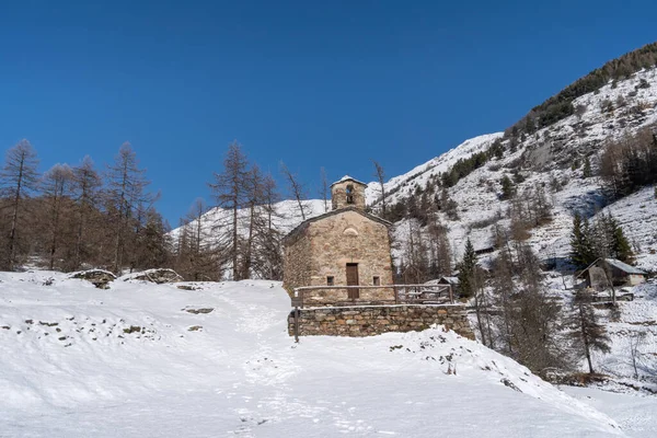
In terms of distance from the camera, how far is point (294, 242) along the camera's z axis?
21.9m

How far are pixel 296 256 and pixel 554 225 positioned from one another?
204 feet

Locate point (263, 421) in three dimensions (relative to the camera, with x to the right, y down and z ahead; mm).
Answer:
(-1196, 3709, 6652)

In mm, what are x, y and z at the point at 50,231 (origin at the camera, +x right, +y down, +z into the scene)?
(-19980, 906, 26078)

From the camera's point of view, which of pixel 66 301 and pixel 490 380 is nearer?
pixel 490 380

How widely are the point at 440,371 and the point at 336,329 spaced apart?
14.8ft

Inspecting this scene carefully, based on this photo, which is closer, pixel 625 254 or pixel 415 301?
pixel 415 301

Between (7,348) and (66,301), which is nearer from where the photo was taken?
(7,348)

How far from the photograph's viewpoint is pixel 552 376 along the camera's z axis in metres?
22.7

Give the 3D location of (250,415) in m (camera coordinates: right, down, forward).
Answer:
(-1.52, 3.82, 7.04)

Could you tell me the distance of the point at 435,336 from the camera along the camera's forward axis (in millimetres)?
14094

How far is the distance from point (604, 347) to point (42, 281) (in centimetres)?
3560

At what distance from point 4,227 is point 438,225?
71.1m

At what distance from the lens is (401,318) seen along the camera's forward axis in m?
14.9

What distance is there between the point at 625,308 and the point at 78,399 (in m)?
44.4

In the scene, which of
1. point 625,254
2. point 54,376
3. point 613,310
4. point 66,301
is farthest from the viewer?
point 625,254

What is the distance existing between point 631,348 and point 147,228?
39.5 metres

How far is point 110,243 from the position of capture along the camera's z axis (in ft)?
87.6

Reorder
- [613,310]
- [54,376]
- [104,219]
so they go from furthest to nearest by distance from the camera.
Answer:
[613,310]
[104,219]
[54,376]

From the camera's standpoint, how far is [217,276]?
92.5 ft

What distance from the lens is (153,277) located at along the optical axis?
21750 millimetres

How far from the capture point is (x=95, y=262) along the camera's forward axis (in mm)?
27781

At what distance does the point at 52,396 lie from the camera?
7.21 metres
